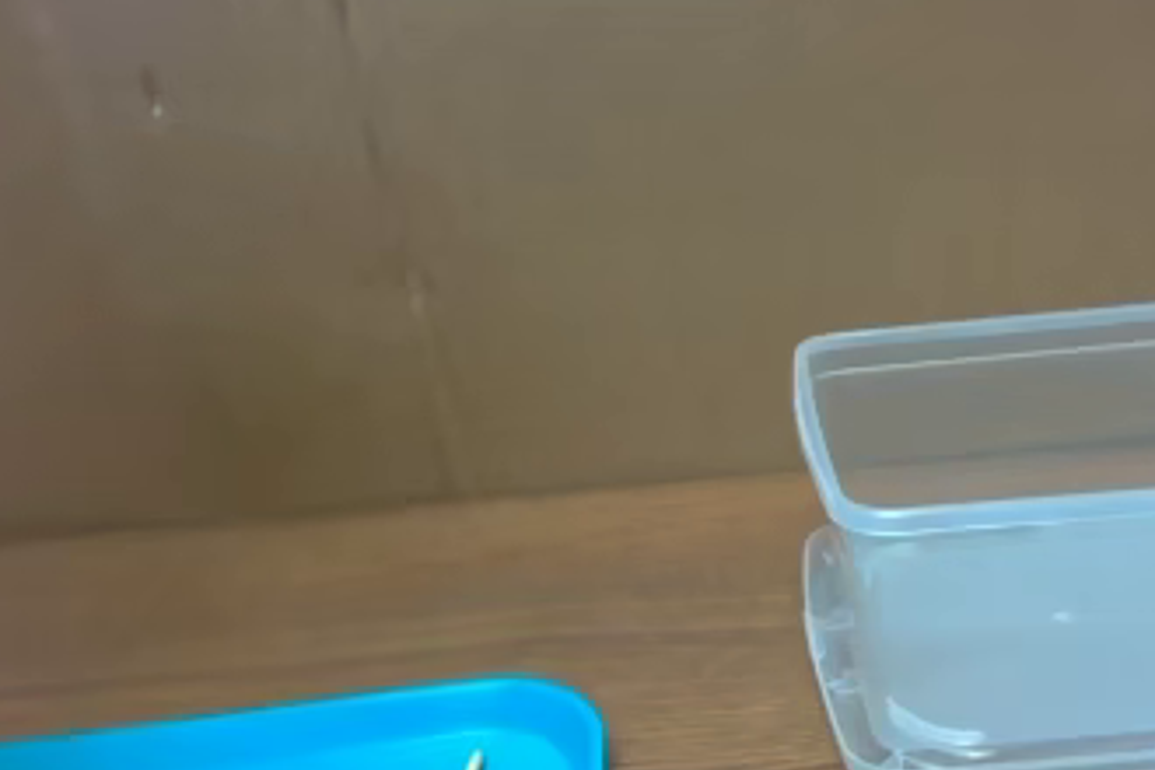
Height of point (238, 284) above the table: 0.137 m.
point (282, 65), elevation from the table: 0.240 m.
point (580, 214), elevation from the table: 0.154 m.
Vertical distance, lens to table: 0.258 m.
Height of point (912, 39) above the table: 0.222 m.
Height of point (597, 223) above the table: 0.149 m.
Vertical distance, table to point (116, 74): 0.244 m.
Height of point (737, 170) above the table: 0.168 m.
